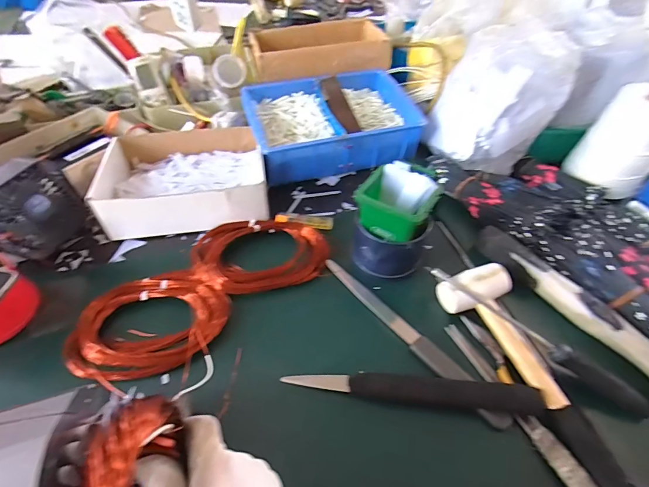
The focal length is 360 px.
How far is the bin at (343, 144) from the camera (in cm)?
67.5
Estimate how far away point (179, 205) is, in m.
0.552
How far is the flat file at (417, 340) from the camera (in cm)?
43.1
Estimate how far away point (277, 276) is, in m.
0.487
